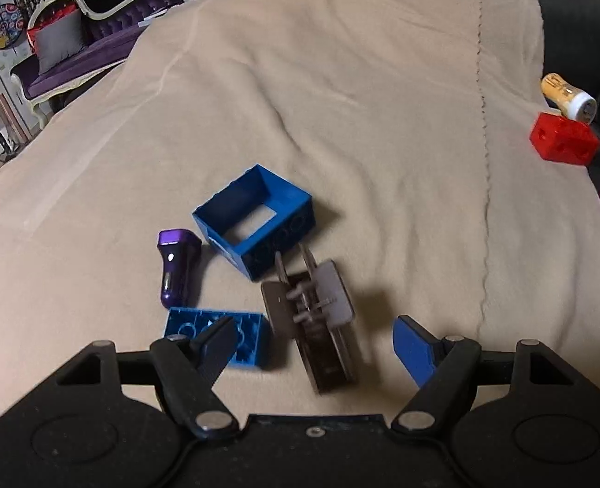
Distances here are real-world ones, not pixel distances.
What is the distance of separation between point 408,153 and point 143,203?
0.26 m

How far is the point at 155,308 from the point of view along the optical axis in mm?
237

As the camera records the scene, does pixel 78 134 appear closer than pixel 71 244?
No

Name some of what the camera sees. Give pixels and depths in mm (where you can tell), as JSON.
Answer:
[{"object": "purple car charger", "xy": [176, 267], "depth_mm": 233}, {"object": "upturned blue brick", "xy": [247, 344], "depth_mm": 190}, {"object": "tan blanket", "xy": [354, 116], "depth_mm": 337}, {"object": "hollow blue box block", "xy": [258, 221]}, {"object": "orange bottle", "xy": [567, 97], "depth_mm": 340}]

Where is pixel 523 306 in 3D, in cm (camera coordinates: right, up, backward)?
(15.0, -4.3, -19.5)

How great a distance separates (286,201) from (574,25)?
0.55m

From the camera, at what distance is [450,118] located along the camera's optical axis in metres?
0.33

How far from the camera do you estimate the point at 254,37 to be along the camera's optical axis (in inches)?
19.12

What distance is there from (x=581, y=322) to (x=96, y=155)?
0.57m

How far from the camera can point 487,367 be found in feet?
0.26

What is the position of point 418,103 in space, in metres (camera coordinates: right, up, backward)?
(0.130, 0.156, -0.347)

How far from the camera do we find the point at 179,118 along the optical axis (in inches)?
15.76

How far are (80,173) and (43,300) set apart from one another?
20.5 cm

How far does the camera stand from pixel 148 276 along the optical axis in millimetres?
256

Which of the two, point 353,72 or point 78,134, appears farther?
point 78,134

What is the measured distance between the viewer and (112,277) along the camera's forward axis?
0.872ft

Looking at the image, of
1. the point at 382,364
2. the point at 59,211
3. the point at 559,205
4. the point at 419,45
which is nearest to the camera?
the point at 382,364

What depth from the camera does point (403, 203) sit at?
0.26m
